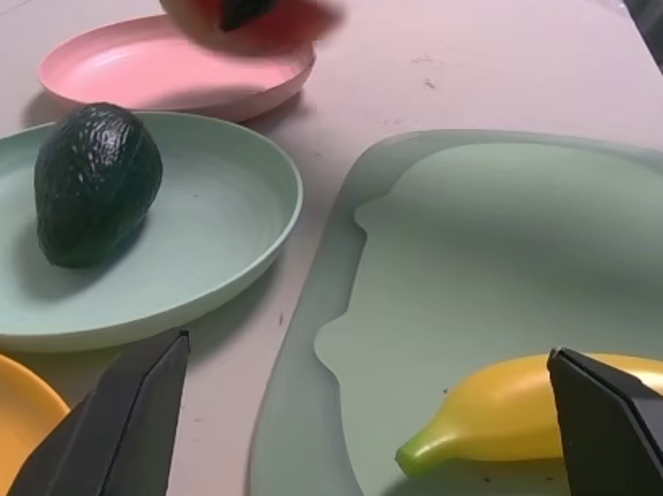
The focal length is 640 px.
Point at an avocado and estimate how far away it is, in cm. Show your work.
Pixel: (99, 163)
Edge pixels: (98, 104), (98, 264)
Apparent size = 264 - 104 = 160 px
True size ≈ 7.6 cm
Depth = focal length · true size / apparent size = 640 · 7.6 / 160 = 30.4 cm
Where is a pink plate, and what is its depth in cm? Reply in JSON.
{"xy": [135, 65], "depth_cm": 48.5}
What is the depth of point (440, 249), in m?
0.31
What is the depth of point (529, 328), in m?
0.27
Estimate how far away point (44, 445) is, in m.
0.09
